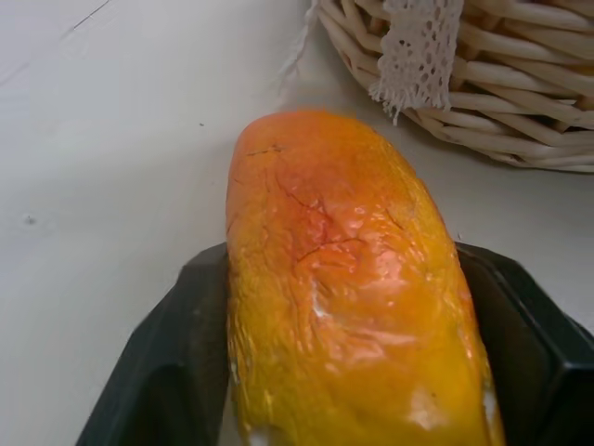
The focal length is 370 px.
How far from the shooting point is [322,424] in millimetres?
55

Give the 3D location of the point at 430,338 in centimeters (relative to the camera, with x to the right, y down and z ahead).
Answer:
(2.2, 1.9, 5.9)

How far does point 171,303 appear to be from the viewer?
63 mm

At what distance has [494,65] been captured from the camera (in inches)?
3.71

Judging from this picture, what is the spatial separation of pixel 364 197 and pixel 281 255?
19mm

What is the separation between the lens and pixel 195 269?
7.0cm

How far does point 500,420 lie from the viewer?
0.063 metres

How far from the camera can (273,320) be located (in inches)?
2.40

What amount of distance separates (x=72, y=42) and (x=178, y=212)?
102 mm

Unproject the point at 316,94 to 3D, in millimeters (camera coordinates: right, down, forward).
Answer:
(7, -49, 137)

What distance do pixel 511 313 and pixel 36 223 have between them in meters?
0.131

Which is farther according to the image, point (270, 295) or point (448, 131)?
point (448, 131)

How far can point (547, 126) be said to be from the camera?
105mm

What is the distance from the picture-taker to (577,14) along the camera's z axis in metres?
0.077

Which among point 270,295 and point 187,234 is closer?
point 270,295

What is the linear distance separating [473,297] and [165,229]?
8.7 cm

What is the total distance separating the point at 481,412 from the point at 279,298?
0.038m

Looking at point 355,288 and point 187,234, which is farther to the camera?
point 187,234

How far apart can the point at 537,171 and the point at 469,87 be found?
0.042 m

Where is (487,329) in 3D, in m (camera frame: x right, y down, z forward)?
(0.036, 0.020, 0.068)

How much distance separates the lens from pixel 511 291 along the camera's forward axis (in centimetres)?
6.4
